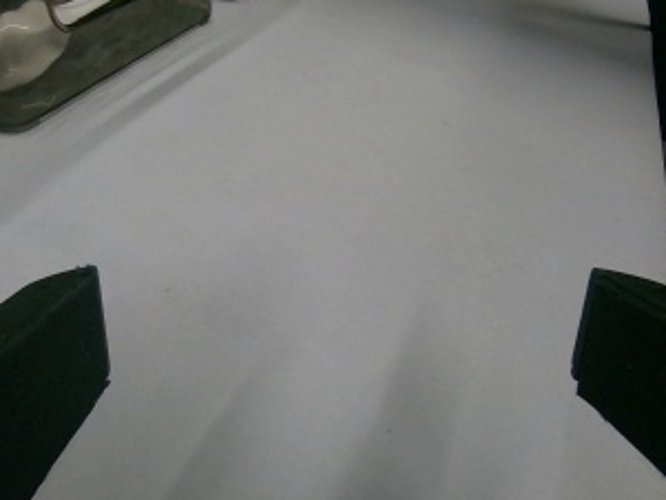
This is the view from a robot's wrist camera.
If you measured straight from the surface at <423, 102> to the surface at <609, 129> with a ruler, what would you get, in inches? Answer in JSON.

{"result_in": 4}

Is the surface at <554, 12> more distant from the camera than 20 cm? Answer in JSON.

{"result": true}

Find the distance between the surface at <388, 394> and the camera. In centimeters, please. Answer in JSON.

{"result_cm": 15}

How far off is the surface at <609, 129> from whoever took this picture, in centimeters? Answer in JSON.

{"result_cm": 27}

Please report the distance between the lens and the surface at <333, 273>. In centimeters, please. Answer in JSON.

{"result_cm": 17}

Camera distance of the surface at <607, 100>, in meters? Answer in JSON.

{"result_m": 0.29}

